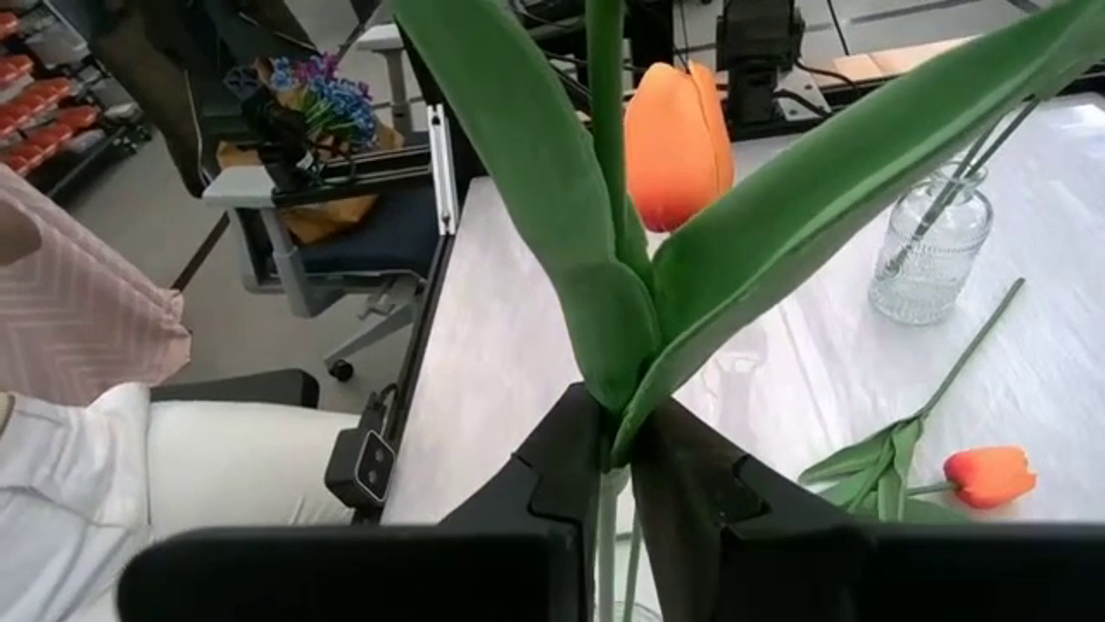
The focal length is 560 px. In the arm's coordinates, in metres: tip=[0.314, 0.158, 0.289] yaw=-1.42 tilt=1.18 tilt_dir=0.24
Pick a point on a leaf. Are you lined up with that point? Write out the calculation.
Leaf: pixel (480, 54)
Going straight down, the gripper lands at: (614, 410)
Gap right in the picture: about -0.007 m
Gap up in the picture: about 0.013 m
Picture right, in the arm's axes = (cos(yaw), sin(yaw)) = (cos(-1.42), sin(-1.42)) = (0.150, -0.989)
Picture up, in the arm's axes = (-sin(yaw), cos(yaw)) = (0.989, 0.150)
Move = gap right * picture right + gap up * picture up = -0.007 * (0.150, -0.989) + 0.013 * (0.989, 0.150) = (0.012, 0.009) m
Goal = tip + move = (0.314, 0.158) + (0.012, 0.009) = (0.326, 0.167) m
Length of the move = sqrt(0.012^2 + 0.009^2) = 0.015 m
Lined up (within 0.02 m)? 0.015 < 0.02, so yes
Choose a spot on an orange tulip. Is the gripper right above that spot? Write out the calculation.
Orange tulip: pixel (988, 469)
Going straight down, the gripper lands at: (614, 410)
Gap right in the picture: about 0.196 m
Gap up in the picture: about 0.112 m (as if seen from straight overhead; perspective puts the point's pixel below the landing spot)
Picture right, in the arm's axes = (cos(yaw), sin(yaw)) = (cos(-1.42), sin(-1.42)) = (0.150, -0.989)
Picture up, in the arm's axes = (-sin(yaw), cos(yaw)) = (0.989, 0.150)
Move = gap right * picture right + gap up * picture up = 0.196 * (0.150, -0.989) + 0.112 * (0.989, 0.150) = (0.140, -0.177) m
Goal = tip + move = (0.314, 0.158) + (0.140, -0.177) = (0.454, -0.019) m
Length of the move = sqrt(0.140^2 + (-0.177)^2) = 0.226 m
Lined up (within 0.02 m)? 0.226 >= 0.02, so no
